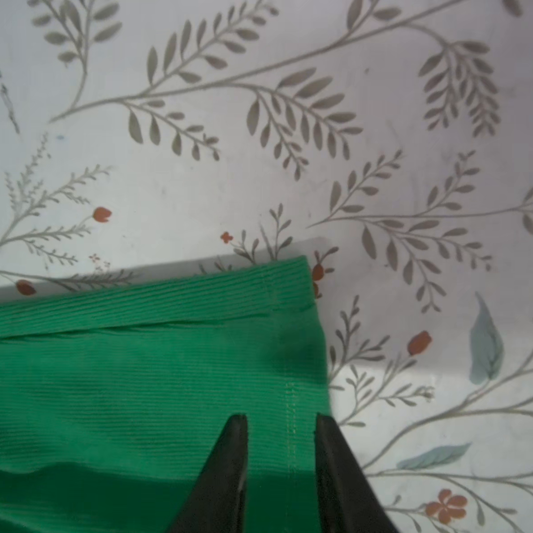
The gap from the gripper tips to the green cloth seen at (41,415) is around 0.102 m.
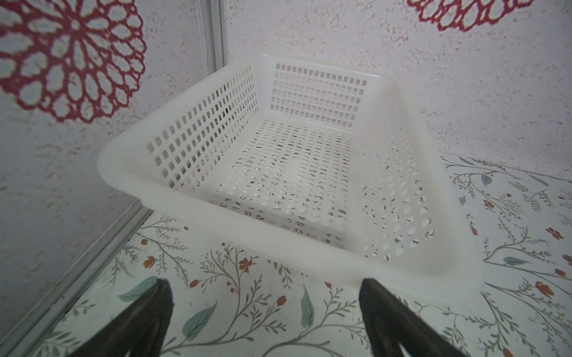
The gap from the gripper tips to the white perforated basket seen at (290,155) is around 0.254 m.
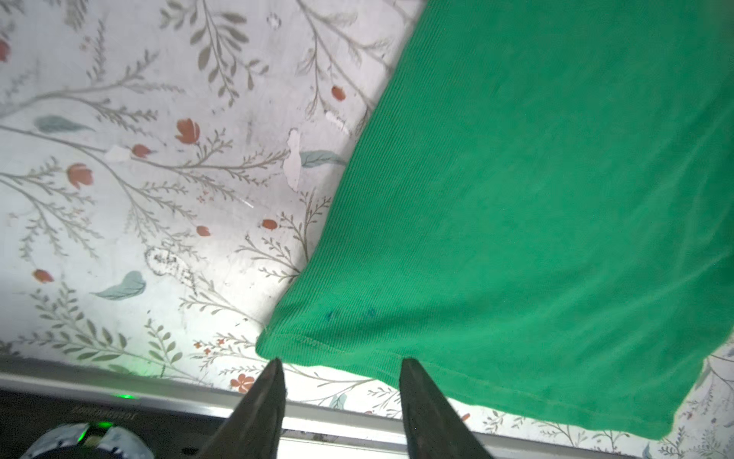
The gap from the gripper tips to the green fabric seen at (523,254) is around 0.155 m.
